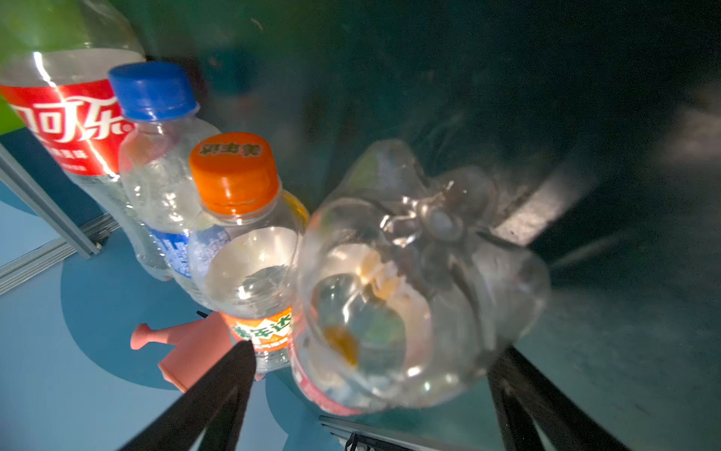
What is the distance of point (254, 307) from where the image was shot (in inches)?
4.67

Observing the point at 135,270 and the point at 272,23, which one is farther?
the point at 135,270

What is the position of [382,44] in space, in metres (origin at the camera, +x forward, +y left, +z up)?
(0.077, -0.006, 0.046)

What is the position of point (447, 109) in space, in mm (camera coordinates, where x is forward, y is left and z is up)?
(77, -26, 28)

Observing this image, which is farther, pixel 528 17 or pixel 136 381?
pixel 136 381

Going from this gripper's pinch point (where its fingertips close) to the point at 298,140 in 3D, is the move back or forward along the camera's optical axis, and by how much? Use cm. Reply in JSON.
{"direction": "forward", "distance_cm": 2.6}

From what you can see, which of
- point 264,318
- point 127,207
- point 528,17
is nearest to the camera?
point 528,17

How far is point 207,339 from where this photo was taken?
454 millimetres

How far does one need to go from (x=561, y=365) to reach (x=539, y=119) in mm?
101

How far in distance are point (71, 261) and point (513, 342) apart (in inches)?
35.45

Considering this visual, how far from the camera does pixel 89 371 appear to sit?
21.17 inches

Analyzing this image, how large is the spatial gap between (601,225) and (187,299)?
0.793 metres

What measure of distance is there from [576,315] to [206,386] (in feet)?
0.399

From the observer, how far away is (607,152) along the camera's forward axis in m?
0.062

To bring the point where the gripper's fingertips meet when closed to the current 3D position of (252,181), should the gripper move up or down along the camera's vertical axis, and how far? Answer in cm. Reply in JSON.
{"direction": "up", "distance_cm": 5.9}

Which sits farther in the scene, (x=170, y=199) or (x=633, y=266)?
(x=170, y=199)

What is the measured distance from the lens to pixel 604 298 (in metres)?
0.082

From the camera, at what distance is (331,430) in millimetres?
596

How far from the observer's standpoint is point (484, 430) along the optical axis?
18.0 cm

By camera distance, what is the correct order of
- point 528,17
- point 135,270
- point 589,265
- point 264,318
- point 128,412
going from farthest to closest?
1. point 135,270
2. point 128,412
3. point 264,318
4. point 589,265
5. point 528,17

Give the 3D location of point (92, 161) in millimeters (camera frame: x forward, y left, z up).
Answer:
(137, 146, 23)

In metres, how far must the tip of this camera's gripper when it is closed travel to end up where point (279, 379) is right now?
0.682

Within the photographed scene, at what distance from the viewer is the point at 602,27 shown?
52mm

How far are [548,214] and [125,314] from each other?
2.727 ft

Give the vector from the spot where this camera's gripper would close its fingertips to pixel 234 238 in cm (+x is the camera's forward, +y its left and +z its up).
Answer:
(1.2, 5.3, 3.8)

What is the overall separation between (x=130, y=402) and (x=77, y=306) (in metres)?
0.234

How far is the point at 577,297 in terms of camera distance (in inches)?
3.41
